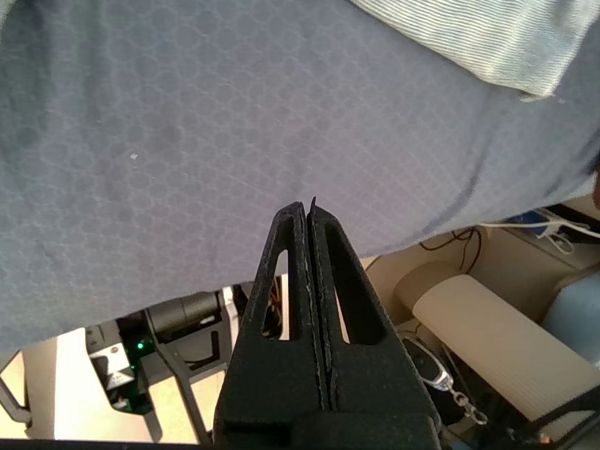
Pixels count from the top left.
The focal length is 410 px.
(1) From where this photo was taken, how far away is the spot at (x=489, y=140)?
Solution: 0.226 m
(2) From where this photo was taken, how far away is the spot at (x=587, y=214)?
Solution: 1.198 m
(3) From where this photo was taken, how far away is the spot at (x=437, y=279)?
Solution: 1.350 m
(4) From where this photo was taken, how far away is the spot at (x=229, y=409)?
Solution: 0.068 m
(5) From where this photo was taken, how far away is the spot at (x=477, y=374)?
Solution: 1.198 m
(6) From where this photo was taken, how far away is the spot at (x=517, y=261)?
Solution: 1.325 m
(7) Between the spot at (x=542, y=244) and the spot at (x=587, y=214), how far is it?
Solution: 0.149 m
